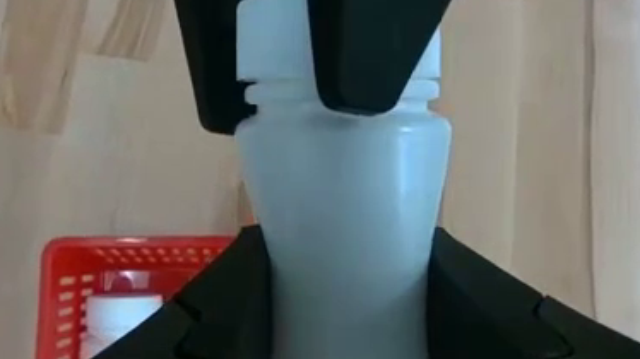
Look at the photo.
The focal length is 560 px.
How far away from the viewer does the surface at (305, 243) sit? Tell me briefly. Looks like 9.0 cm.
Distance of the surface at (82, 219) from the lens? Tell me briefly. The camera is 30.0 cm from the surface at (82, 219).
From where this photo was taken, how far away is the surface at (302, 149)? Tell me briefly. The depth is 8.7 cm.
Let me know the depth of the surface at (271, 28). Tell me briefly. 8.7 cm or so.
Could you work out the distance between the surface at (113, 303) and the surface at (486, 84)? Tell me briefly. Approximately 24.8 cm.
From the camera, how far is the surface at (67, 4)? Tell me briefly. 31.2 cm, roughly.
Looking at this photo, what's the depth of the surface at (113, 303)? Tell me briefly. Roughly 26.3 cm from the viewpoint.
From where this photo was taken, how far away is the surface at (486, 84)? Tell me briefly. 34.8 cm.
